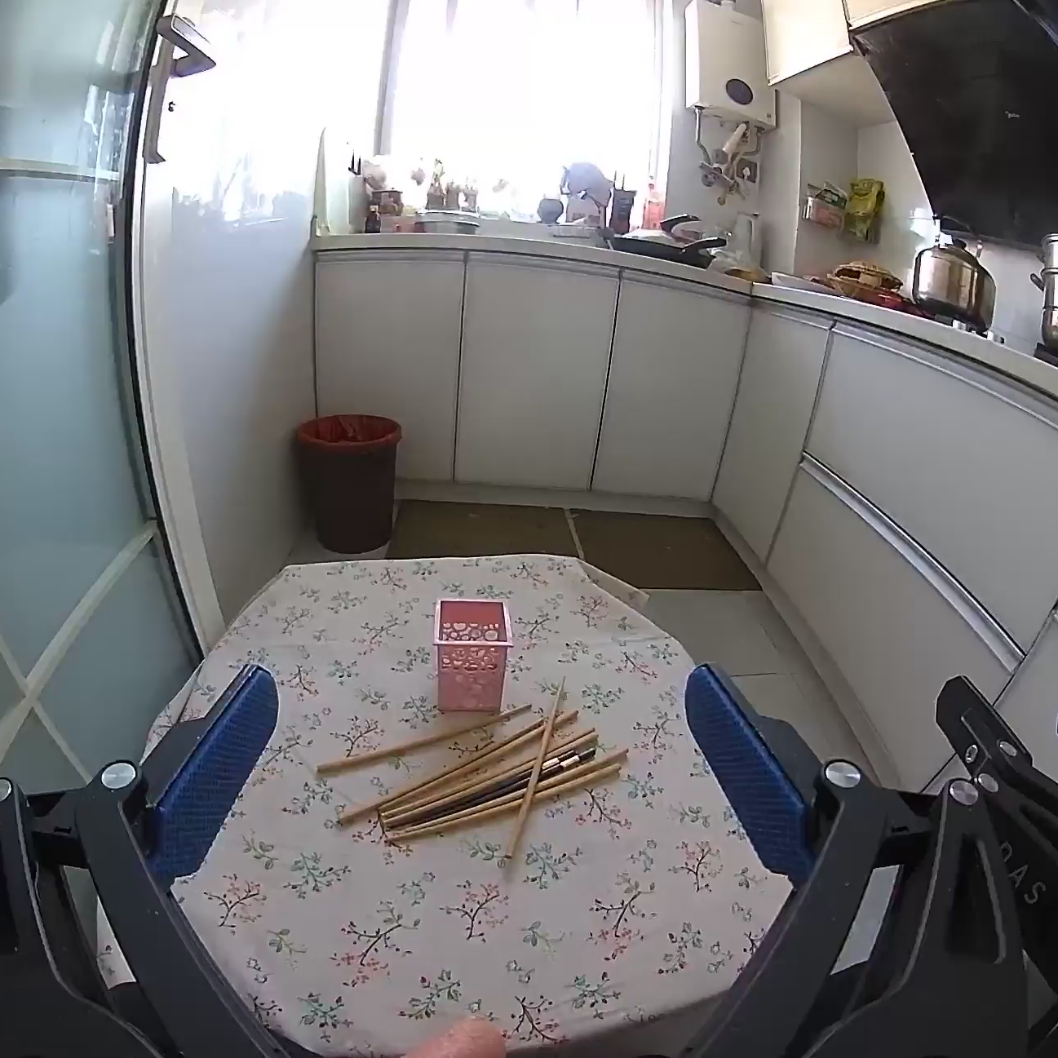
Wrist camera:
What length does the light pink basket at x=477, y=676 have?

5 inches.

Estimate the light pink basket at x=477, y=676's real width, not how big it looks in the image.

3 inches.

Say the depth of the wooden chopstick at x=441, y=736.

19 inches.

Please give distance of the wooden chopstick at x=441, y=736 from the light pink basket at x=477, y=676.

3 inches.

